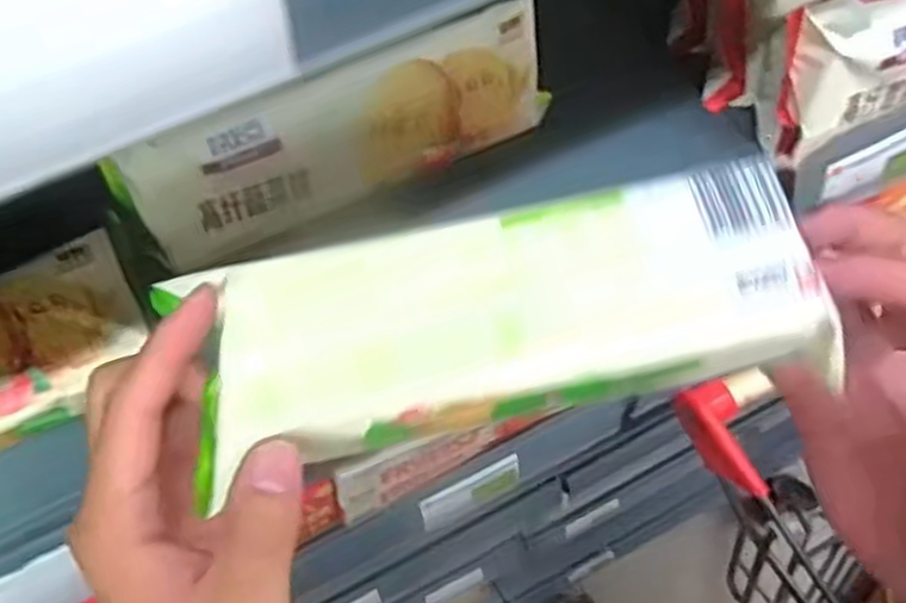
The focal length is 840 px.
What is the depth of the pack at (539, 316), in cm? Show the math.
Edge pixels: (200, 421), (829, 293)
Actual size ≈ 20.1 cm
Size in the image = √((829 − 200)² + (421 − 293)²) = 642 px
Distance = focal length × actual size ÷ size in the image = 840 × 20.1 ÷ 642 = 26.3 cm
